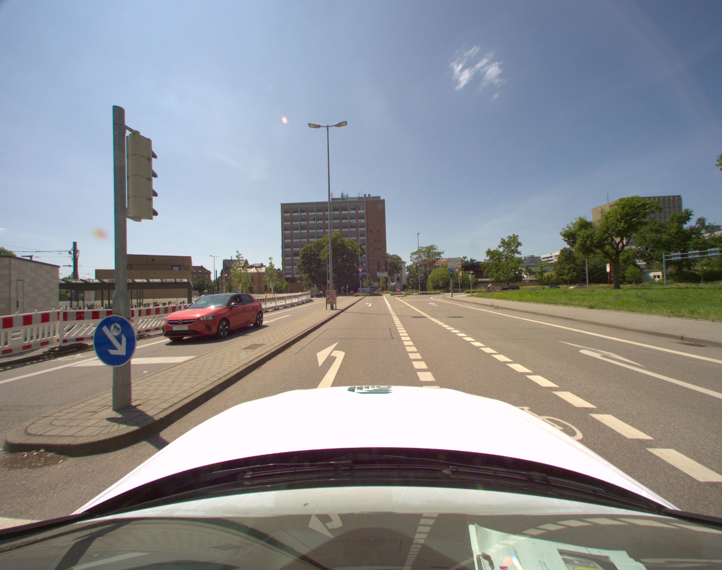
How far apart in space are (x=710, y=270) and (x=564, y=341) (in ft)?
292

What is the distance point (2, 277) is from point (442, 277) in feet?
232

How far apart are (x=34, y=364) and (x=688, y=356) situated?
49.0 feet

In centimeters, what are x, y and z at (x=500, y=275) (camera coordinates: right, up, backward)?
(3547, 211, -7133)

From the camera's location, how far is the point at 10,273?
8.97 meters

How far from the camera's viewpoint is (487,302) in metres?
23.5

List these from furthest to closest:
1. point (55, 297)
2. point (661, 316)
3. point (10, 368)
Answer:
point (55, 297) → point (661, 316) → point (10, 368)

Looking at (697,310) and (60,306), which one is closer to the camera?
(697,310)

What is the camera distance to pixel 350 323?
11.9m

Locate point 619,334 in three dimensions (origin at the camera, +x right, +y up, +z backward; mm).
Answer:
(8026, -1602, -8554)

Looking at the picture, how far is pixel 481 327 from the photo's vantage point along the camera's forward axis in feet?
33.9

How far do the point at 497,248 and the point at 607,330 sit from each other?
76990 mm

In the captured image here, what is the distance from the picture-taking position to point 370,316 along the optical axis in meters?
14.5

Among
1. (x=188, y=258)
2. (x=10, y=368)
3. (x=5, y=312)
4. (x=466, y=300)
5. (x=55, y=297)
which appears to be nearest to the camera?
(x=10, y=368)

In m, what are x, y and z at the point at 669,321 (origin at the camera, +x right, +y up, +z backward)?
(10.89, -1.37, -9.70)

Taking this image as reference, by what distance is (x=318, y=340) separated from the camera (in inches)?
315

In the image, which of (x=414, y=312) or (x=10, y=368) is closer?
(x=10, y=368)

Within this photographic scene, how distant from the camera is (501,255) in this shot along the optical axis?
76066 millimetres

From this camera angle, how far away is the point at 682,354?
601cm

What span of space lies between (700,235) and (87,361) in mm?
108429

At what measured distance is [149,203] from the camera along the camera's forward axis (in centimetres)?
358

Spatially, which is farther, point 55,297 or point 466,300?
point 466,300

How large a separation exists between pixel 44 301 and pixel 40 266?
1418mm
